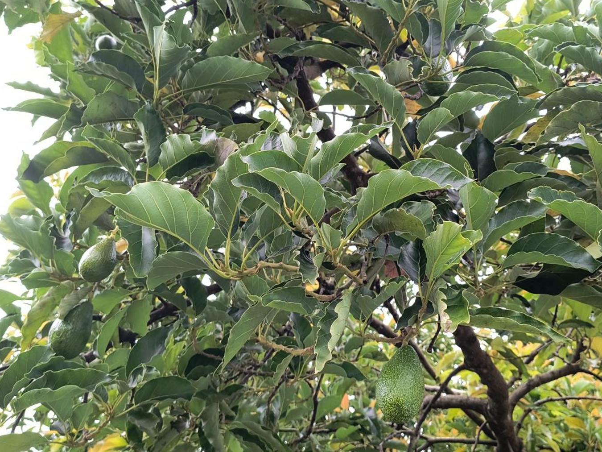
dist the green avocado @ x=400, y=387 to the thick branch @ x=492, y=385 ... 58.3 cm.
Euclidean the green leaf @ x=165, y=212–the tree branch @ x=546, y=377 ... 100.0 cm.
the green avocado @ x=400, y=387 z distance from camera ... 101.8 cm.
